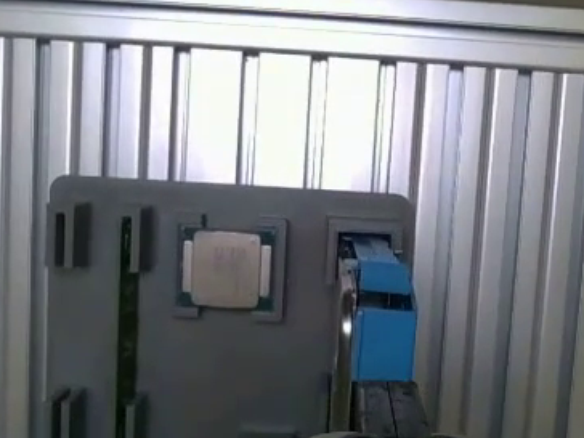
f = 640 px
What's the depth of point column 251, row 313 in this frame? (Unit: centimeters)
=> It's roughly 35.9 centimeters from the lens.
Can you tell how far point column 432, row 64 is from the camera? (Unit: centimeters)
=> Point column 432, row 64 sits about 36.1 centimeters away.
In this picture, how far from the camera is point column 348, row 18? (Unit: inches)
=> It's roughly 14.2 inches from the lens.
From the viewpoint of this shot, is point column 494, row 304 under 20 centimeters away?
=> no
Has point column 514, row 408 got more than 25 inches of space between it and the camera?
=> no
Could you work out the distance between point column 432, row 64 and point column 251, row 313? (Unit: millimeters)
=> Close to 176 millimeters.
